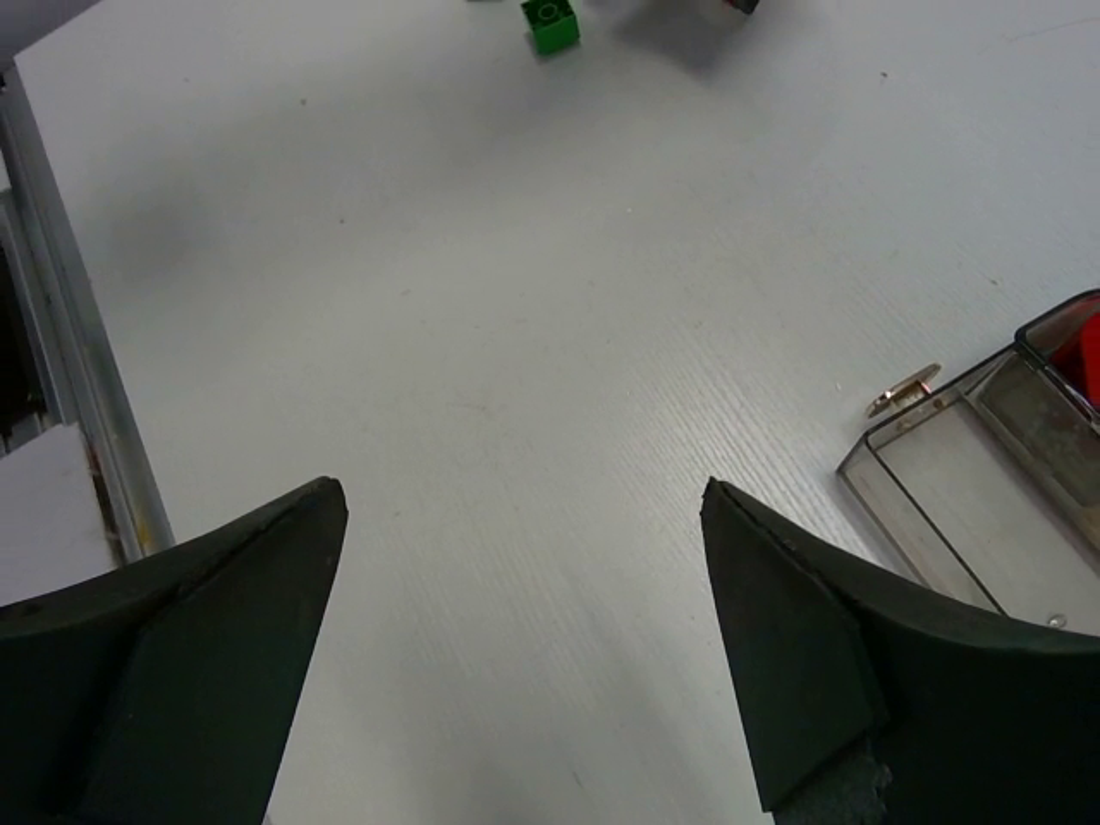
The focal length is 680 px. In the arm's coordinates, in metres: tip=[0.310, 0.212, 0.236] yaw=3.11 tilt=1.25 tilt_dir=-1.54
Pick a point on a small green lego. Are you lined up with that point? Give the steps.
Small green lego: at (562, 35)
Going straight down, the gripper lands at: (615, 599)
Offset right in the image ≈ -0.023 m
Offset up in the image ≈ 0.377 m
Image right, in the arm's axes = (cos(yaw), sin(yaw)) = (cos(3.11), sin(3.11)) = (-1.000, 0.032)
Image up, in the arm's axes = (-sin(yaw), cos(yaw)) = (-0.032, -1.000)
Move = offset right * image right + offset up * image up = -0.023 * (-1.000, 0.032) + 0.377 * (-0.032, -1.000) = (0.011, -0.378) m
Goal = tip + move = (0.310, 0.212) + (0.011, -0.378) = (0.321, -0.166) m
Length of the move = sqrt(0.011^2 + (-0.378)^2) = 0.378 m
Lined up (within 0.02 m)? 0.378 >= 0.02, so no
